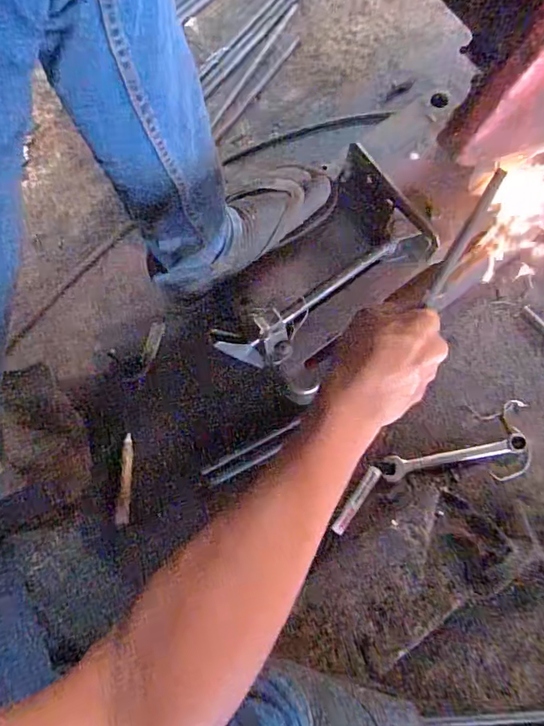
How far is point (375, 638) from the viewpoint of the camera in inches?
22.17

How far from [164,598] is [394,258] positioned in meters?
0.485

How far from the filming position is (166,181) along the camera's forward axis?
1.459 feet

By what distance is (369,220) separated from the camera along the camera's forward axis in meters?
0.635

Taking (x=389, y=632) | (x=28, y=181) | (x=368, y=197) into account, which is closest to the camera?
(x=389, y=632)

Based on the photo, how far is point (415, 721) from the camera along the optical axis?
540 mm

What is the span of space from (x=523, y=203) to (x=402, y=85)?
287 millimetres

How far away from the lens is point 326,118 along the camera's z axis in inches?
31.31

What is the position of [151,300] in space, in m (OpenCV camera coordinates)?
(-0.180, -0.094, 0.733)

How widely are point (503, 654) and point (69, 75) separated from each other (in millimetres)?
781

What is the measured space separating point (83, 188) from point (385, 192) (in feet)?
1.570

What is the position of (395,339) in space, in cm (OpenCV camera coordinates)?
(9.3, -1.8, 37.0)

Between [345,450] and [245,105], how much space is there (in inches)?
26.35

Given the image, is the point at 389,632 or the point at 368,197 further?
the point at 368,197

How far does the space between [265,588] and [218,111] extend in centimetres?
74.3

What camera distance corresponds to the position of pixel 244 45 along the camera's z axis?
0.838 metres

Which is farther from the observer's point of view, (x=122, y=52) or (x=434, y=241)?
(x=434, y=241)

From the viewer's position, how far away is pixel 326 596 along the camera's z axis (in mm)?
583

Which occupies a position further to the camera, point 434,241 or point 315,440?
point 434,241

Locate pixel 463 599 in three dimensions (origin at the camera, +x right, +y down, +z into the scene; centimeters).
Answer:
(22.6, 27.9, 57.8)

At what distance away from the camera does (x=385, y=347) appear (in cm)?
37.0

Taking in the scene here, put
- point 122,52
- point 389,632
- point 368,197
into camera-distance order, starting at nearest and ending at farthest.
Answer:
point 122,52 < point 389,632 < point 368,197

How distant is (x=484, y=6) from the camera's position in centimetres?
43.1
